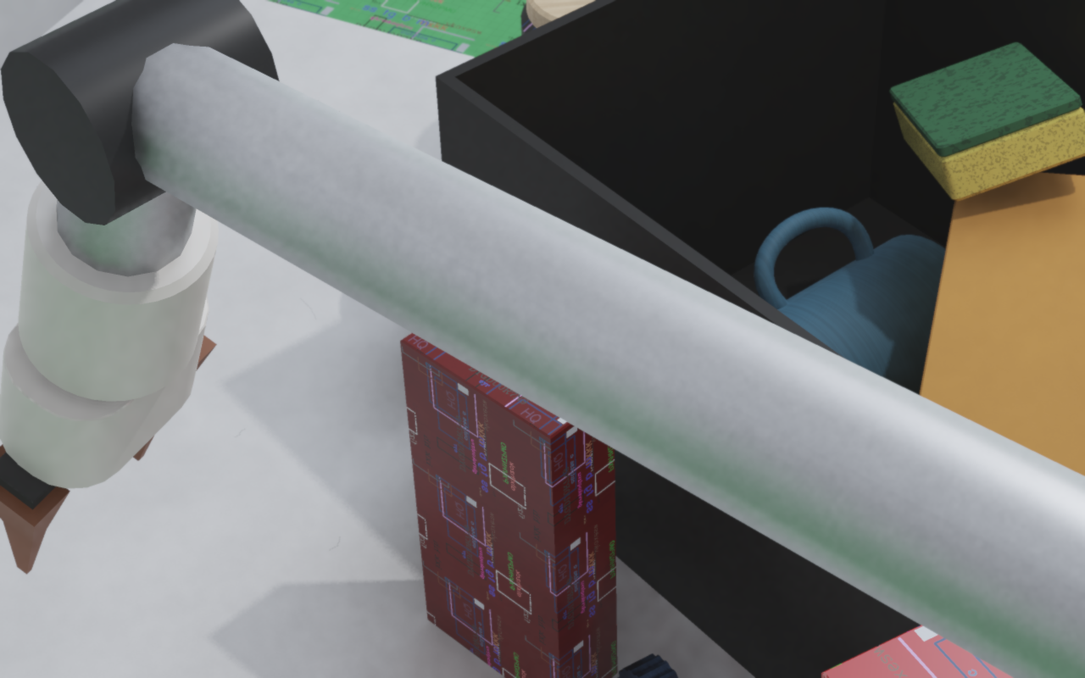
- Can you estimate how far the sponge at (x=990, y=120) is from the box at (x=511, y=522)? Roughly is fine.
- ~29 cm
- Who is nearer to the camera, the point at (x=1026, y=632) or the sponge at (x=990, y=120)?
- the point at (x=1026, y=632)
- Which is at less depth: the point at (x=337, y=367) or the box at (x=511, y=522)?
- the box at (x=511, y=522)
